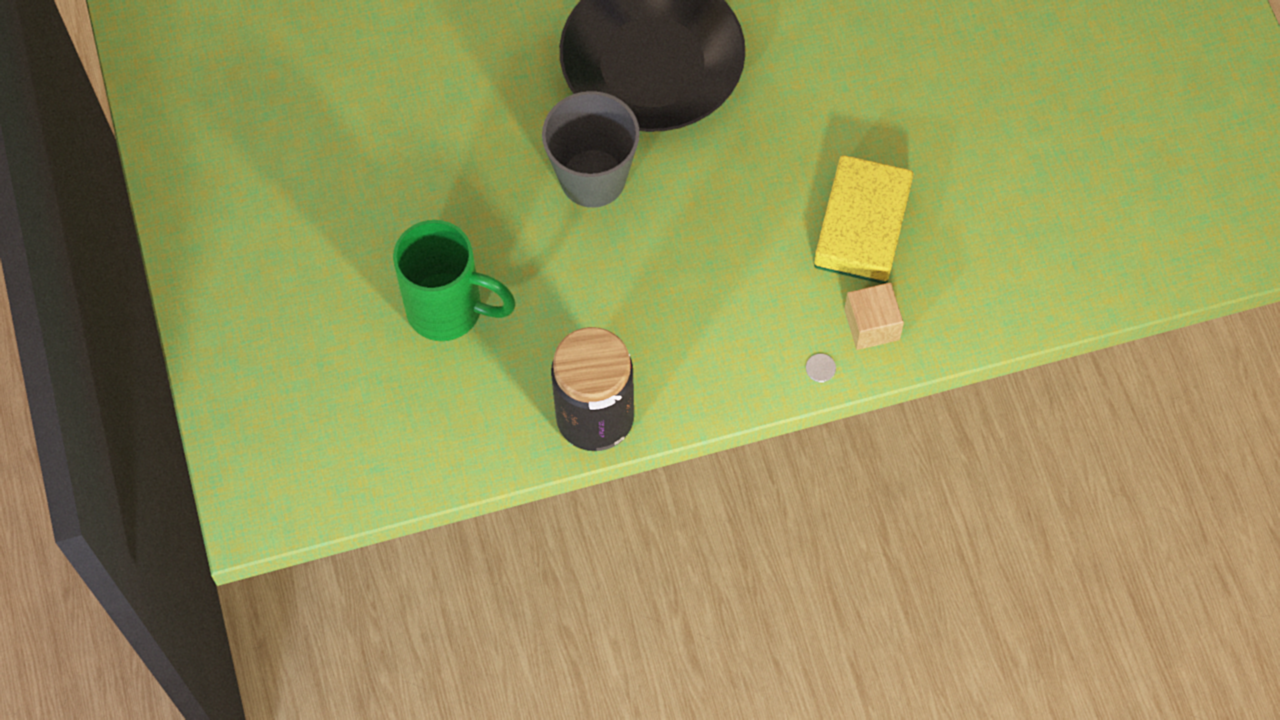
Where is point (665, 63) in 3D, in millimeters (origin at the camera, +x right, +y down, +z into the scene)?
(23, -266, 2079)

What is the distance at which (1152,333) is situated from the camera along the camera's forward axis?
2.001 m

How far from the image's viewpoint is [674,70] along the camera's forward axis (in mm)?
2076

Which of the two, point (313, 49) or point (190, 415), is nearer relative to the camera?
point (190, 415)

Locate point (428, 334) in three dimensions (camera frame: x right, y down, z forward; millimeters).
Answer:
(-180, -22, 1967)

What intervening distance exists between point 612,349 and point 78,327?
1.619 feet

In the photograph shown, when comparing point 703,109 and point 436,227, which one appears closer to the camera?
point 436,227

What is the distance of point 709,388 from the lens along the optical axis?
1957mm

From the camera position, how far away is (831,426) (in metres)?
2.672

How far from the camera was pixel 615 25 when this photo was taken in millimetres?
2093

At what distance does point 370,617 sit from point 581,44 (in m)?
0.804

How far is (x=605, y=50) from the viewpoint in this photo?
2084 millimetres

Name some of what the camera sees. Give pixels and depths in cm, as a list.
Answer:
- coin [820,368]: 196.2 cm
- sponge [863,219]: 198.7 cm

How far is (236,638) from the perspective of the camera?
2576 mm

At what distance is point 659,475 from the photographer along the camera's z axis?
8.692 ft

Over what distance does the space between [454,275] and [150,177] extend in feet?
0.948

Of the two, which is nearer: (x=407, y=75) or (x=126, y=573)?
(x=126, y=573)

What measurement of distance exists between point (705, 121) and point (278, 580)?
2.789 feet
